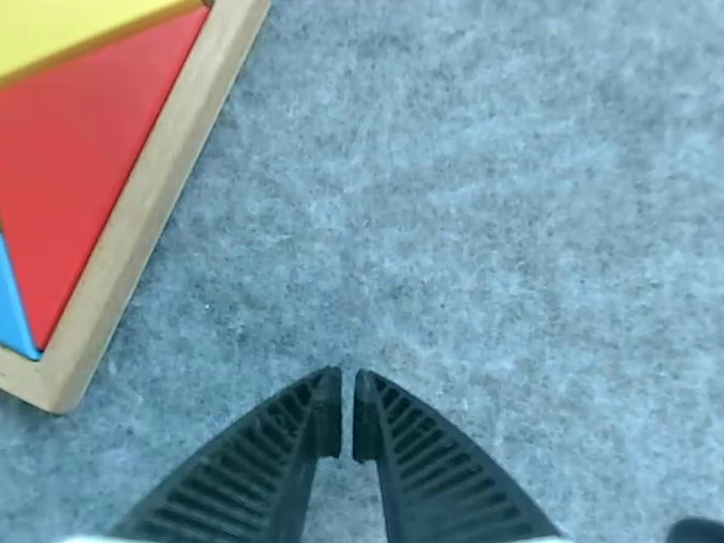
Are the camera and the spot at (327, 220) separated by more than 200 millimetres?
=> no
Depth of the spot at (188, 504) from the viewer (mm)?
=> 88 millimetres
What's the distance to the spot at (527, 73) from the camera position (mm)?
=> 145 millimetres
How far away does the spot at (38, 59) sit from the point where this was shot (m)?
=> 0.147 metres
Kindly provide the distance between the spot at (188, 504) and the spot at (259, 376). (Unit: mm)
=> 52 millimetres
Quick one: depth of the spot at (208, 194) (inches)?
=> 5.8 inches
